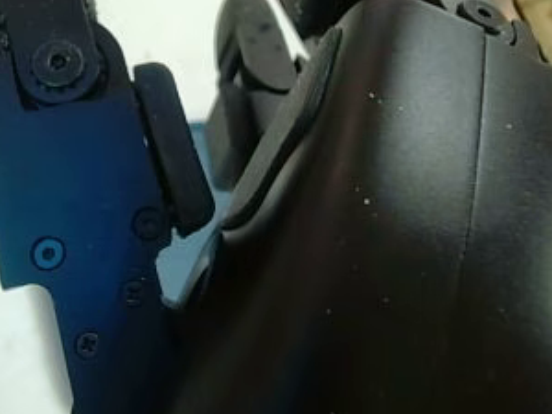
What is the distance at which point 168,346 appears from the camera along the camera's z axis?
0.07m

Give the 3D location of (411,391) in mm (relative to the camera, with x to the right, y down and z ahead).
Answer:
(12, 17, 58)

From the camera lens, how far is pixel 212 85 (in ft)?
1.57

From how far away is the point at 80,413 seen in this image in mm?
68

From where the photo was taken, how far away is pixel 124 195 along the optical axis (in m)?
0.07

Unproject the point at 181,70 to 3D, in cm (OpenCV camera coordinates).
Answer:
(-7.8, -11.2, 44.5)

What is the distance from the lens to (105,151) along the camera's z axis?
7.1cm

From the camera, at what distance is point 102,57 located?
0.237ft

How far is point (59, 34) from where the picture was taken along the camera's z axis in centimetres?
7.0

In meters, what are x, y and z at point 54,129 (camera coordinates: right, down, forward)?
(-0.029, -0.010, 0.070)

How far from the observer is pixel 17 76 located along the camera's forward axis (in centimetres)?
6.9

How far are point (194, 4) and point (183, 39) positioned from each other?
0.166ft

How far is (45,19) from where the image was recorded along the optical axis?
7.0 cm
